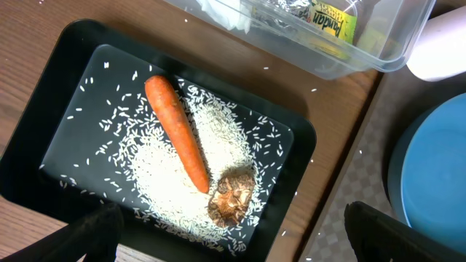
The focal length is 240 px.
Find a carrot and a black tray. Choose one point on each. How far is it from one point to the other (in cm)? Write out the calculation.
Carrot: at (161, 94), depth ≈ 24.0 cm
Black tray: at (91, 44), depth ≈ 25.4 cm
Gap in the image plane ≈ 9.9 cm
Depth gap = 25.4 - 24.0 = 1.4 cm
Distance = √(gap in the image plane² + depth gap²) = √(9.9² + 1.4²) = 10.0 cm
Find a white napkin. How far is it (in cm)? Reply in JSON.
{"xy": [234, 18], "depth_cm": 23.2}
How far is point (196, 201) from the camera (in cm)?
27.0
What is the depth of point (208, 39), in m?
0.275
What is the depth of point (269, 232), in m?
0.259
